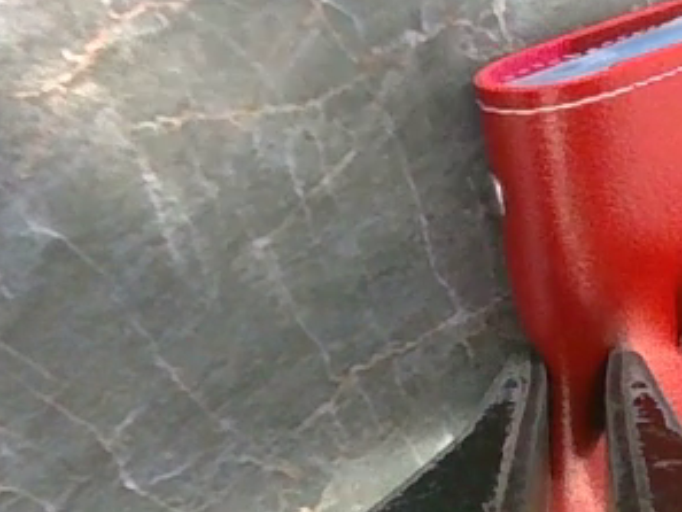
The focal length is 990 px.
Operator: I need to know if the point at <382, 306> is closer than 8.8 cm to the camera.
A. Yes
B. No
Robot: B
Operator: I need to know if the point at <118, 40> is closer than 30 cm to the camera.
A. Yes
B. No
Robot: A
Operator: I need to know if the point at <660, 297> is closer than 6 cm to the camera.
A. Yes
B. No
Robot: B
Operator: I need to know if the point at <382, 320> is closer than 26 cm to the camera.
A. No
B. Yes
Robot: B
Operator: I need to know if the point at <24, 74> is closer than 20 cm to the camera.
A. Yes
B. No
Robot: A
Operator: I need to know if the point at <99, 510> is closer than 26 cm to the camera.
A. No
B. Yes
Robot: B
